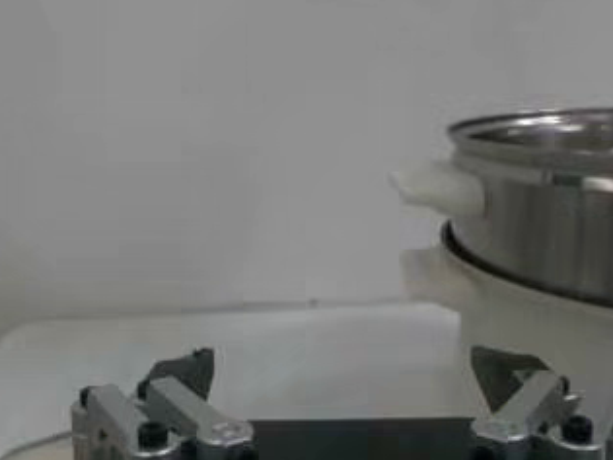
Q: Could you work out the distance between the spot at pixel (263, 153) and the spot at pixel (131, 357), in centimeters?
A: 24.0
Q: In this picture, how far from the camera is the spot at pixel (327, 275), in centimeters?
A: 70.0
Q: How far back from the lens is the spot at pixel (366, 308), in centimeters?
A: 69.5
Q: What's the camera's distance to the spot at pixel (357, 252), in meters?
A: 0.695
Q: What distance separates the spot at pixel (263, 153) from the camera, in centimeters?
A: 66.4
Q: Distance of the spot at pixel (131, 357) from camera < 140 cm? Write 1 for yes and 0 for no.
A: 1
